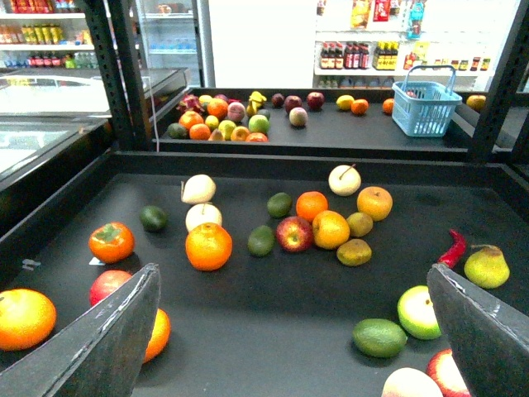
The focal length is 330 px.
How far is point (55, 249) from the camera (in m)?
0.770
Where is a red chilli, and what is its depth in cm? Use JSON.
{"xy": [452, 249], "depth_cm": 73.7}
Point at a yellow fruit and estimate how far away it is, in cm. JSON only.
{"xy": [344, 102], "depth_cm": 174.7}
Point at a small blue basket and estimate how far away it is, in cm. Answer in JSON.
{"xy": [426, 103], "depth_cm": 134.5}
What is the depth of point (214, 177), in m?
1.089
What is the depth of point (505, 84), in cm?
92.4
